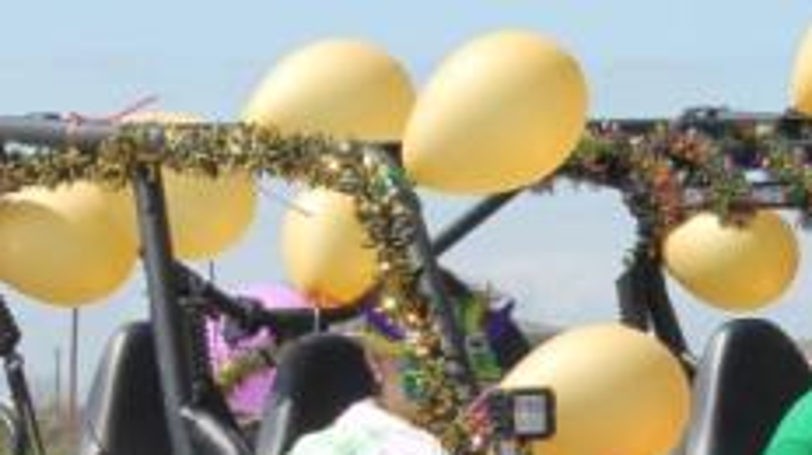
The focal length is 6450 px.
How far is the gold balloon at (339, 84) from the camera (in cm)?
1078.0
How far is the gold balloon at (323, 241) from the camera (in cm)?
1198.4
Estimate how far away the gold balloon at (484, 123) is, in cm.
924.3
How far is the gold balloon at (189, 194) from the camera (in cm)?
1164.5
